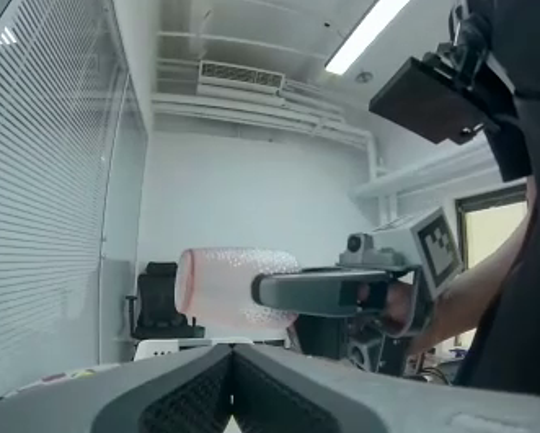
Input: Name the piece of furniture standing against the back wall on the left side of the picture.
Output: A black office chair
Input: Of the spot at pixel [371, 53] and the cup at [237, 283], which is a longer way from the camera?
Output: The spot at pixel [371, 53].
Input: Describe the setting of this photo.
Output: It is an indoor room, like an office or lab, with white walls and exposed pipes near the ceiling.
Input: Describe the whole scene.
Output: A hand-held gripper device with a square black-and-white marker on it holds a translucent pink cup on its side in a white room. A person's arm is visible on the right, and another gripper's dark jaws show at the bottom. Behind them are window blinds on the left, a black office chair and a ceiling light.
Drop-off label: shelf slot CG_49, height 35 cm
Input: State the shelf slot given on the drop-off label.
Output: CG_49
